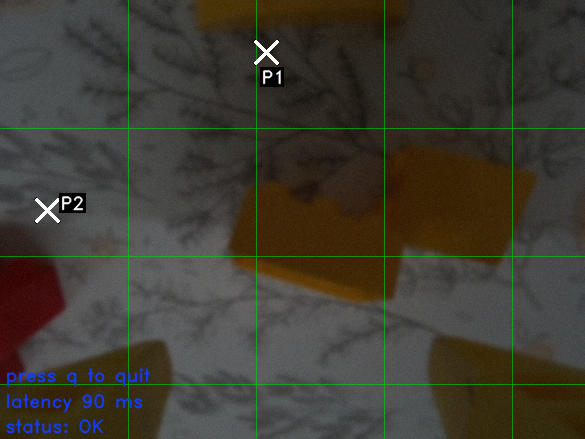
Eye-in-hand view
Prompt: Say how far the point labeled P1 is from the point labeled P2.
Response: 10.0 centimetres.

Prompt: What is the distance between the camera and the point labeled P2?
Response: 13.3 centimetres.

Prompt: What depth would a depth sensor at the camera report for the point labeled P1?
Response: 11.4 centimetres.

